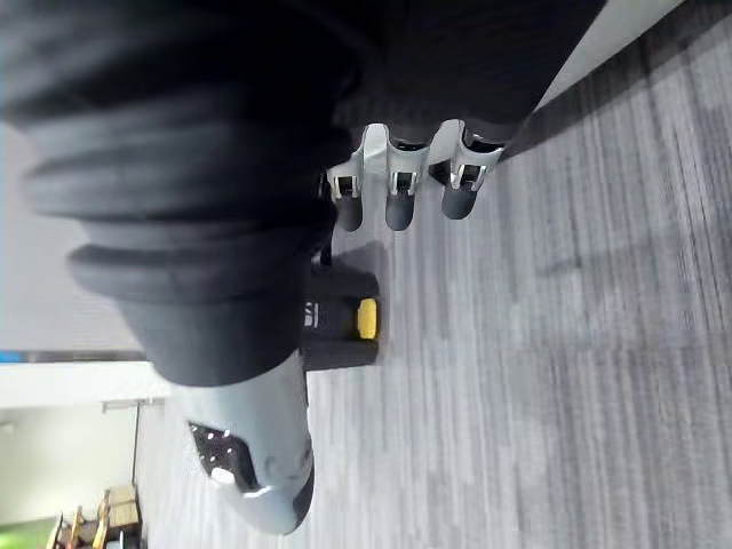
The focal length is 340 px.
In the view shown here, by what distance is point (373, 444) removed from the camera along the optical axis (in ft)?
3.498

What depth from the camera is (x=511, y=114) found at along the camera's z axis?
0.235ft

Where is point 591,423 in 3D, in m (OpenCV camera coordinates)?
(0.399, 0.229, 0.576)

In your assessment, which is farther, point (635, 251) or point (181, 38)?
point (635, 251)

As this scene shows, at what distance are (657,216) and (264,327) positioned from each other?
68.5 centimetres

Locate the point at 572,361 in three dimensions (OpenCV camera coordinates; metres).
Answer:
(0.387, 0.132, 0.610)

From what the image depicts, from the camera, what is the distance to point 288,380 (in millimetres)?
60

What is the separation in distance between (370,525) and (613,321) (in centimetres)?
89.6

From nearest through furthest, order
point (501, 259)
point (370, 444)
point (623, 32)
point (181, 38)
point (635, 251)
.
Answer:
point (181, 38) → point (623, 32) → point (635, 251) → point (501, 259) → point (370, 444)

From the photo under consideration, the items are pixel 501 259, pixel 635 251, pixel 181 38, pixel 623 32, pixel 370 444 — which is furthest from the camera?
pixel 370 444

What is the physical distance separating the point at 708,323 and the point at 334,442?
1.097 m

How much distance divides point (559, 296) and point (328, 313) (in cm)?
56.6

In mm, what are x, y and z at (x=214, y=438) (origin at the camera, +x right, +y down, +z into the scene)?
(-23, 25, 57)

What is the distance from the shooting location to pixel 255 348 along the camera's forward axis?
5.3cm

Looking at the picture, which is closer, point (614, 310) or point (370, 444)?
point (614, 310)

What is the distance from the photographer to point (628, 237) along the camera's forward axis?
1.827 feet

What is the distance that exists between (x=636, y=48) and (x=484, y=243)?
411 millimetres

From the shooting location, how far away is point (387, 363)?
1.050 metres

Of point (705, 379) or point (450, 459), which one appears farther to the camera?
point (450, 459)

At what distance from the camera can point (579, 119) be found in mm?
636

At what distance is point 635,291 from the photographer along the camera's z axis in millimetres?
542

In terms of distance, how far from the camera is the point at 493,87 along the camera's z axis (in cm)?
6.0

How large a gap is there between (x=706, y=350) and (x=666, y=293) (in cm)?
9.2
